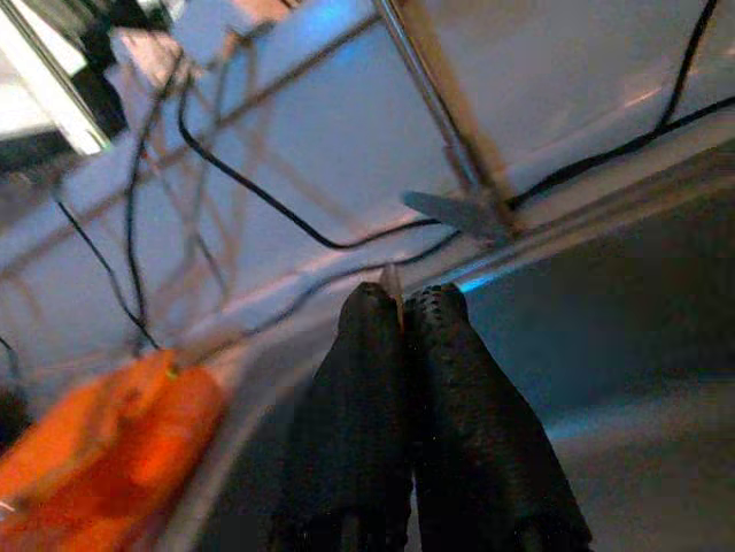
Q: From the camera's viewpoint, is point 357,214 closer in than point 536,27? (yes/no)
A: No
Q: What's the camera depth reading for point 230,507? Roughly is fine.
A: About 31 cm
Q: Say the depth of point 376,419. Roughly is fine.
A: About 6 cm
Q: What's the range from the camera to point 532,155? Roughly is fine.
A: About 40 cm
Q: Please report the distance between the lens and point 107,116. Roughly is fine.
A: About 48 cm
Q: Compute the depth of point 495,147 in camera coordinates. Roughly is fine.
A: About 41 cm
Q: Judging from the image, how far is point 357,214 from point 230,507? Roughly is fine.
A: About 27 cm
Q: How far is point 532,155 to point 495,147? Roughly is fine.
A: About 3 cm
